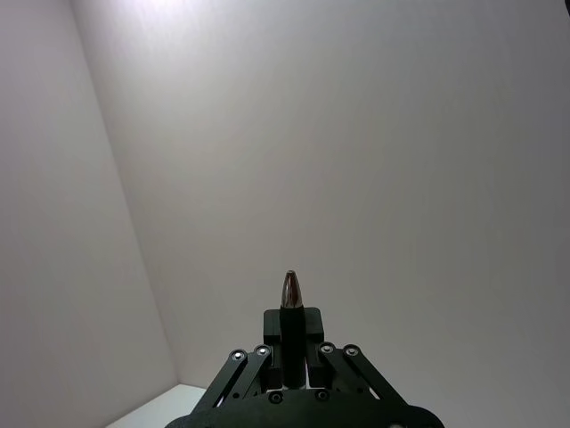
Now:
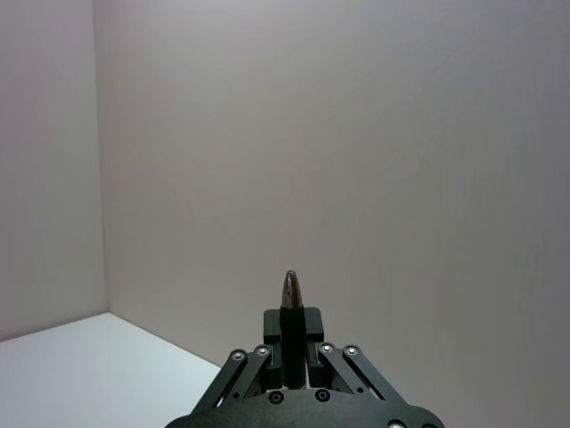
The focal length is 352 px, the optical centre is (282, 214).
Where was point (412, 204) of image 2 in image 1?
[373, 220]
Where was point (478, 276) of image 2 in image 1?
[437, 260]
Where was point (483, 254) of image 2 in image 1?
[433, 242]
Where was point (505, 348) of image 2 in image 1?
[476, 310]
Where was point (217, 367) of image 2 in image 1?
hidden
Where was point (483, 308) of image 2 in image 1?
[450, 284]
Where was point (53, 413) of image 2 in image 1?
out of view
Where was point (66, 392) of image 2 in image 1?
out of view
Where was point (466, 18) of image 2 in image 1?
[359, 79]
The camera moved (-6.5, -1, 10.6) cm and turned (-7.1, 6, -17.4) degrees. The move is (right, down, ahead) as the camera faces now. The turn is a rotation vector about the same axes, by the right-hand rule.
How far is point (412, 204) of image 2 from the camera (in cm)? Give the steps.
In image 1: (373, 220)
Lens distortion: small
With the camera's turn undone = (373, 220) rotated by (7.1, -6, 17.4) degrees = (336, 198)
Parallax in x = 336 - 412 = -76 px
Pixels from centre = 336 - 282 = 54 px
Depth = (focal length * move right - pixels from centre * move ahead) / parallax = (352 * (-6.5) - 54 * 10.6) / (-76) = (-2288 - 572.4) / (-76) = -2860.4 / (-76) = 37.6 cm
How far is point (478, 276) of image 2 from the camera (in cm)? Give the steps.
In image 1: (437, 260)
Lens distortion: small
With the camera's turn undone = (437, 260) rotated by (7.1, -6, 17.4) degrees = (380, 252)
Parallax in x = 380 - 478 = -98 px
Pixels from centre = 380 - 282 = 98 px
Depth = (focal length * move right - pixels from centre * move ahead) / parallax = (352 * (-6.5) - 98 * 10.6) / (-98) = (-2288 - 1038.8) / (-98) = -3326.8 / (-98) = 33.9 cm
